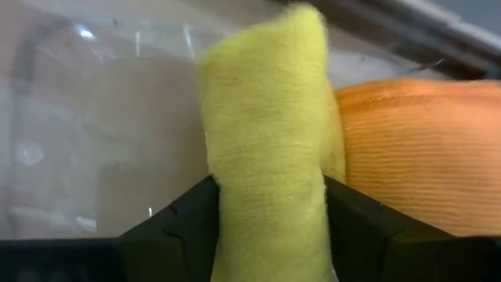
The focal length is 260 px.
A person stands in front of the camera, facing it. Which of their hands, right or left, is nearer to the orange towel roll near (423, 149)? Left
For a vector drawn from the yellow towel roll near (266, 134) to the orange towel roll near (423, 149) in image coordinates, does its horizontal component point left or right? Right
